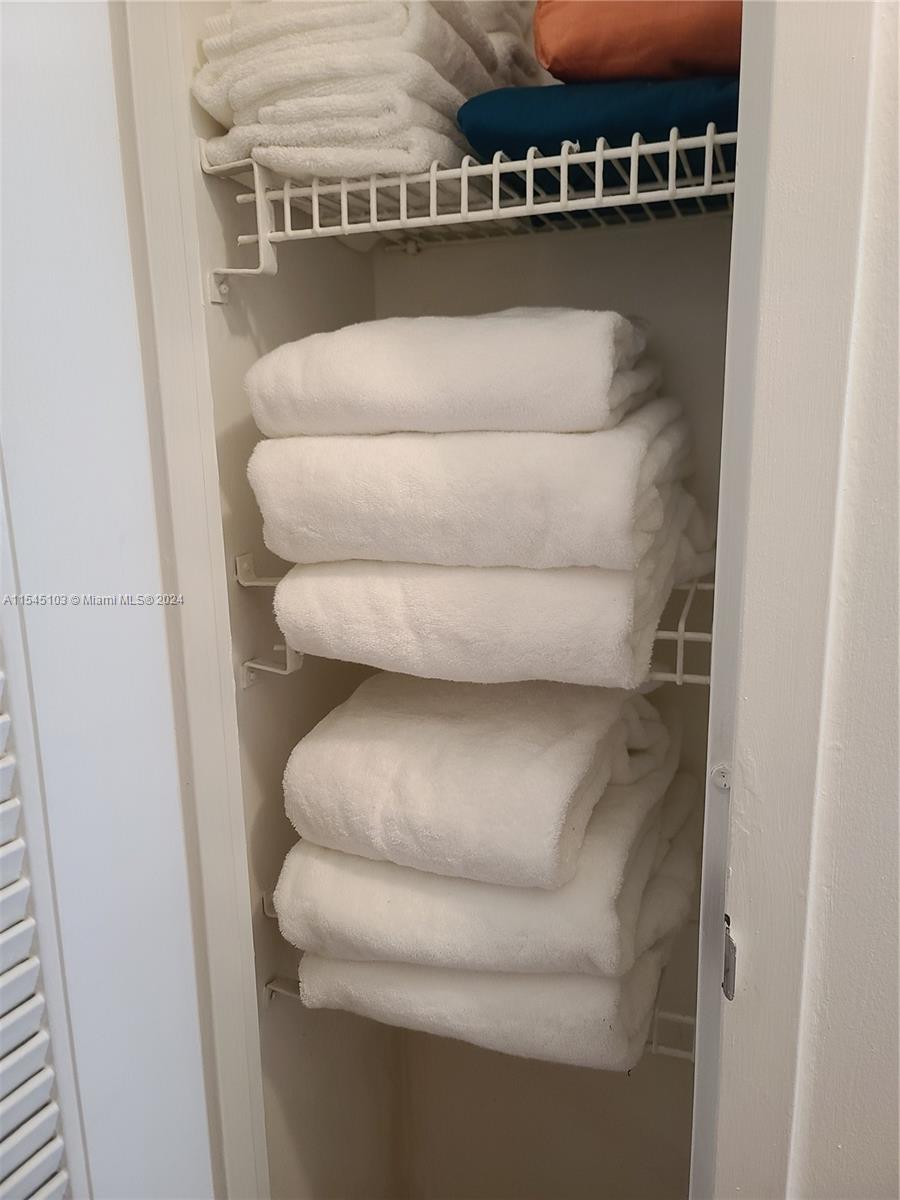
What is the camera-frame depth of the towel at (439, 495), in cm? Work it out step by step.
Edges: (261, 520), (680, 477)
Physical size across the view ≈ 38.4 cm
Size in pixels = sqrt((680 - 261)^2 + (520 - 477)^2) = 421 px
Focal length ≈ 870 px
Distance from the camera = focal length * physical size / size in pixels = 870 * 38.4 / 421 = 79.4 cm
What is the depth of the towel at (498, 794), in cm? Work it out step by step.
Edges: (299, 741), (634, 780)
Physical size across the view ≈ 32.8 cm
Size in pixels = sqrt((634 - 299)^2 + (780 - 741)^2) = 337 px
Distance from the camera = focal length * physical size / size in pixels = 870 * 32.8 / 337 = 84.7 cm
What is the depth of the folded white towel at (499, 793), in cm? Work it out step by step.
Edges: (308, 733), (650, 770)
Physical size across the view ≈ 33.5 cm
Size in pixels = sqrt((650 - 308)^2 + (770 - 733)^2) = 344 px
Distance from the camera = focal length * physical size / size in pixels = 870 * 33.5 / 344 = 84.7 cm
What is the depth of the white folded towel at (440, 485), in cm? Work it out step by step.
Edges: (261, 518), (680, 476)
Physical size across the view ≈ 38.3 cm
Size in pixels = sqrt((680 - 261)^2 + (518 - 476)^2) = 421 px
Distance from the camera = focal length * physical size / size in pixels = 870 * 38.3 / 421 = 79.1 cm
